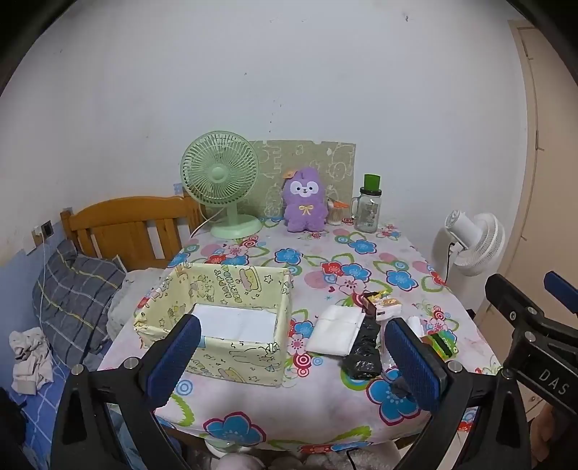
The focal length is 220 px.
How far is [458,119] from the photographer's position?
23.66 inches

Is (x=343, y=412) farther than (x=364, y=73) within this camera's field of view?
No

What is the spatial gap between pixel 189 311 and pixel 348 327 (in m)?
0.274

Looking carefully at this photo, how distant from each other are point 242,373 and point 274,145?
2.275ft

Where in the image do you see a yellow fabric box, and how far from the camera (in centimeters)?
[220,318], 36.1 centimeters

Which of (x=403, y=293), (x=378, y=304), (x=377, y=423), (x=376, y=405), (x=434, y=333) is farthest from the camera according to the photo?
(x=403, y=293)

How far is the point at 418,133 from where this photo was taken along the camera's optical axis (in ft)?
2.163

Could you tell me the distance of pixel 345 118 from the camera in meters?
0.652

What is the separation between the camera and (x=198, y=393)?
0.242 m

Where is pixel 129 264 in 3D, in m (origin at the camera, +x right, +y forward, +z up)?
(-0.794, 0.878, -0.056)

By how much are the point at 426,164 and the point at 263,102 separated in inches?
25.80

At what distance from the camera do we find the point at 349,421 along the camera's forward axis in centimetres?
21.2

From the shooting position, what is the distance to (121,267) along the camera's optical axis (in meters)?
0.824

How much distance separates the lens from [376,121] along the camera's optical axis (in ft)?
2.137

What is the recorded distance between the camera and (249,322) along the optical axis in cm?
35.4

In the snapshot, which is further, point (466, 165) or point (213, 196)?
point (466, 165)

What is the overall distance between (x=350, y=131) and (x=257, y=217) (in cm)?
47.0

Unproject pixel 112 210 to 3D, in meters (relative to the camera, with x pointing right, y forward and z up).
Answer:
(-0.802, 0.747, 0.187)
